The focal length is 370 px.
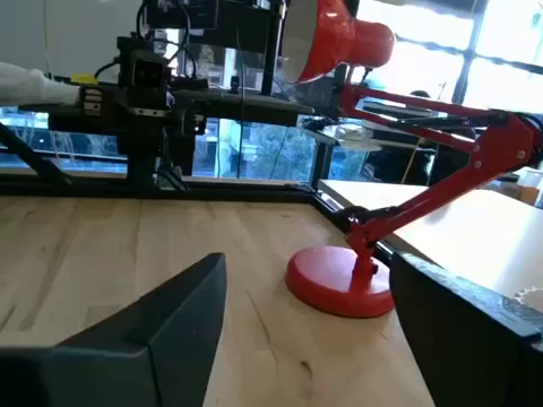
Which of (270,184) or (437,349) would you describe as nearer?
(437,349)

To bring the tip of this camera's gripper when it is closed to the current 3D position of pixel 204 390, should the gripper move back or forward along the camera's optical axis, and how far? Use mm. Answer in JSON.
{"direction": "back", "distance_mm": 23}

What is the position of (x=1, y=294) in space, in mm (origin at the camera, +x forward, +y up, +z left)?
(389, -97, 287)

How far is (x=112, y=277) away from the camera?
449 millimetres

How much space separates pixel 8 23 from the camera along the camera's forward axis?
2.704 meters

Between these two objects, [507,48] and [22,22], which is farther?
[507,48]

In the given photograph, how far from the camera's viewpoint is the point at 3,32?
272.3cm

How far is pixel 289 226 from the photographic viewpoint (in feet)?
2.254

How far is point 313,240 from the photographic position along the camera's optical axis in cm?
64.3

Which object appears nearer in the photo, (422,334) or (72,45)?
(422,334)

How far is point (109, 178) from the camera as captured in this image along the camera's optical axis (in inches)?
30.30

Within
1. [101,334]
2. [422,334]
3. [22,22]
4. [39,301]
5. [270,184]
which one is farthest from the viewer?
[22,22]

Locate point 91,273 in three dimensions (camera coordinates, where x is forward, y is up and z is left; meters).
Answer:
(0.452, -0.086, 0.222)

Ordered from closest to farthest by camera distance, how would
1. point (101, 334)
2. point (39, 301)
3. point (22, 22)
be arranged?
point (101, 334) < point (39, 301) < point (22, 22)

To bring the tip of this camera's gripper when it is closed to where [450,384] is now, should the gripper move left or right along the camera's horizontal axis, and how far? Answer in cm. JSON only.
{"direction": "right", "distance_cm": 2.6}

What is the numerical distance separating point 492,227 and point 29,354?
98.7 centimetres

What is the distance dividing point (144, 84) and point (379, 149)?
2142mm

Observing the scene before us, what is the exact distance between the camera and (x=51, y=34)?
9.105 feet

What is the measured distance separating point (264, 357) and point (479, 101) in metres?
4.652

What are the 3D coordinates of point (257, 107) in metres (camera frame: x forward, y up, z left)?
(1.073, 0.279, 0.040)

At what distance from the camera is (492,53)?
3937 mm

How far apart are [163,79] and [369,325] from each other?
46.1 cm

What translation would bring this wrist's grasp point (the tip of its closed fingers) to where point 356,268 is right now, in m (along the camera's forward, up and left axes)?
(0.360, -0.064, -0.098)

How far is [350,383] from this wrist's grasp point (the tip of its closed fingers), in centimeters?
27.2

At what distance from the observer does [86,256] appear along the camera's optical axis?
0.489 m

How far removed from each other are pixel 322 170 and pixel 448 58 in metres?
2.069

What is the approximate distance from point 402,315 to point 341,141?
7.723ft
